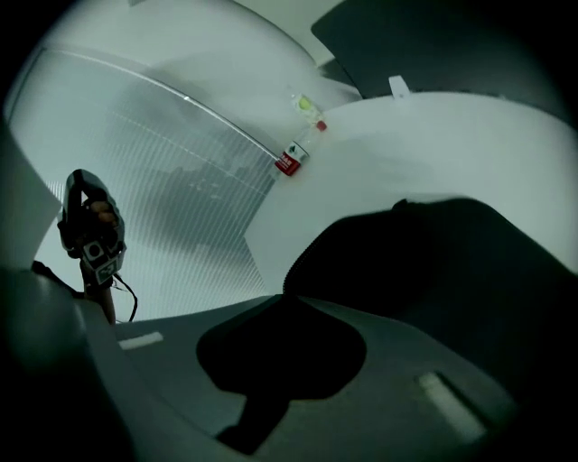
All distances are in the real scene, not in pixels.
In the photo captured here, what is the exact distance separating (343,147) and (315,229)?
0.200m

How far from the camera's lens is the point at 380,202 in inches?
6.81

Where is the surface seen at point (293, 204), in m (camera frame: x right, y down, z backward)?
(0.014, -0.058, -0.326)

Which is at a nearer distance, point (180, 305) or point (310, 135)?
point (310, 135)

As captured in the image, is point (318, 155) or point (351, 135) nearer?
point (351, 135)

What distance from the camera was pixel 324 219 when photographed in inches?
9.41

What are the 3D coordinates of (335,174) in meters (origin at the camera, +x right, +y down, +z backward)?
(0.098, -0.109, -0.258)

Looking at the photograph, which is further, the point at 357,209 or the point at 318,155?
the point at 318,155

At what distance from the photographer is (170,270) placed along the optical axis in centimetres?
48.0

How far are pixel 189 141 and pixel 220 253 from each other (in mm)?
457

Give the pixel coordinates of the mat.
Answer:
[433, 263]

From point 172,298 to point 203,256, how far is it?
30.9cm

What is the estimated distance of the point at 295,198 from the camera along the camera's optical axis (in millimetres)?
326

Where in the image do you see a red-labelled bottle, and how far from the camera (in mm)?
(290,161), 373 mm

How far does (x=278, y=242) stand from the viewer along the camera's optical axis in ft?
1.029

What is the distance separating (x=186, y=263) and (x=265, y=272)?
432 mm

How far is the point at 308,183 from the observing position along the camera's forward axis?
1.024 feet

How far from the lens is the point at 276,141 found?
0.465 m

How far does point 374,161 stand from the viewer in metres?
0.201
